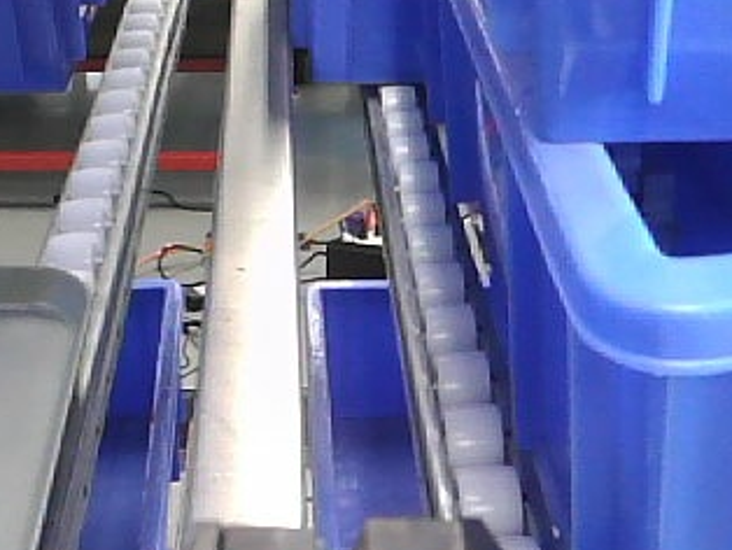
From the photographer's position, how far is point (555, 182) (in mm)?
264

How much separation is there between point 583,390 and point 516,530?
0.475ft

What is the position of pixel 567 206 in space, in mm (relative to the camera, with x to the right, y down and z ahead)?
(45, -15, 255)

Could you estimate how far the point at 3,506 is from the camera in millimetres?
394

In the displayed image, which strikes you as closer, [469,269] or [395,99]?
[469,269]

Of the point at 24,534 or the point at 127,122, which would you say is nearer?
the point at 24,534

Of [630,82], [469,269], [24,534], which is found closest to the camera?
[630,82]

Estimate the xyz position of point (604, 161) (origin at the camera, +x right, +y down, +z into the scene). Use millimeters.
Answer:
(57, -27, 275)

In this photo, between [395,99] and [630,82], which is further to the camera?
[395,99]

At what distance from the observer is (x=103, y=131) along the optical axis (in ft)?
2.240

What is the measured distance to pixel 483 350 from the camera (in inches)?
19.65

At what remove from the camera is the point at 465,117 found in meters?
0.581

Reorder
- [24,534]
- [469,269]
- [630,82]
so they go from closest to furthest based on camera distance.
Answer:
[630,82], [24,534], [469,269]

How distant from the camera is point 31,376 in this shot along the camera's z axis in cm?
46.0

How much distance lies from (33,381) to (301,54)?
1.164 feet

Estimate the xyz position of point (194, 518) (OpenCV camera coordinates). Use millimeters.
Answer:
(-54, 77, 361)

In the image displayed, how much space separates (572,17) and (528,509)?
19.5cm

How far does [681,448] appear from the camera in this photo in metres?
0.252

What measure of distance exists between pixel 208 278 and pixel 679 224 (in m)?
0.311

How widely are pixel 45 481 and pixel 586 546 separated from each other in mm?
199

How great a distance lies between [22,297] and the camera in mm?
496

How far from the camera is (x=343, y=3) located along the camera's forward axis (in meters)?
0.703

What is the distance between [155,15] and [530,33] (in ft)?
1.937
